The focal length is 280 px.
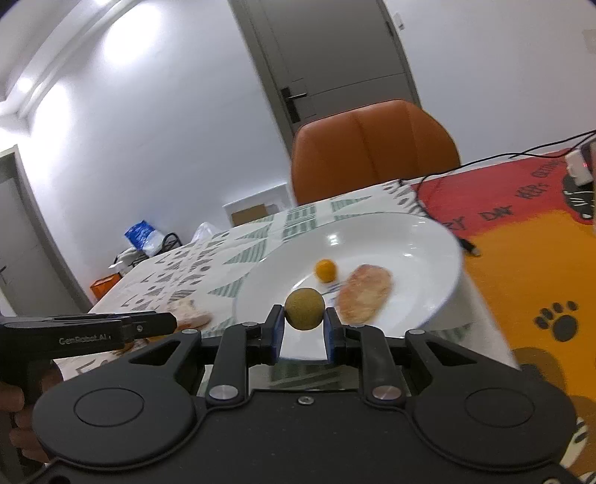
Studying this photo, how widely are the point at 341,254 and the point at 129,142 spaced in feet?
6.668

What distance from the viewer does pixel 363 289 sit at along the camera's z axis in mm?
228

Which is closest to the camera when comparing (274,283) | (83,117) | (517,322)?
(517,322)

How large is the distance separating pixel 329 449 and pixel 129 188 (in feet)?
7.445

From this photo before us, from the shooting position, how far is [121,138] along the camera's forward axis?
5.312 feet

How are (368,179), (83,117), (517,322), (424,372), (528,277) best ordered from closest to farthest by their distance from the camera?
(424,372) → (517,322) → (528,277) → (368,179) → (83,117)

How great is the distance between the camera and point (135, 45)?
129.9cm

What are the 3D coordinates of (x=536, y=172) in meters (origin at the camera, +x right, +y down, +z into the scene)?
(0.402, -0.128, 0.348)

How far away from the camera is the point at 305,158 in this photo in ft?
2.339

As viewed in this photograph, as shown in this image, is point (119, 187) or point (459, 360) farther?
point (119, 187)

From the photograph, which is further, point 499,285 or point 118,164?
point 118,164

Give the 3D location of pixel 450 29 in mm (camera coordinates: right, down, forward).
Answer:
(569, -856, 733)

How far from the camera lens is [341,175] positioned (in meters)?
0.737

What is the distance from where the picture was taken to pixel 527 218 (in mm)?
260

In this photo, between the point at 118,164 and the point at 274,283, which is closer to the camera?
the point at 274,283

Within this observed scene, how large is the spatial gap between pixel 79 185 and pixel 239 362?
2.658m

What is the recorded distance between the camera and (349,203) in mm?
477

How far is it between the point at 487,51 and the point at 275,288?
99.0cm

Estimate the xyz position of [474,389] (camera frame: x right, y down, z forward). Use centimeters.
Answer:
(4.0, 3.4, 5.1)

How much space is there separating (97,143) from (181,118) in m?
0.841

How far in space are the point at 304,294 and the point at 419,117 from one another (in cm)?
74.1

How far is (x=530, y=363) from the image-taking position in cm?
12.7

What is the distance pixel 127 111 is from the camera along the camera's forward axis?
1527mm
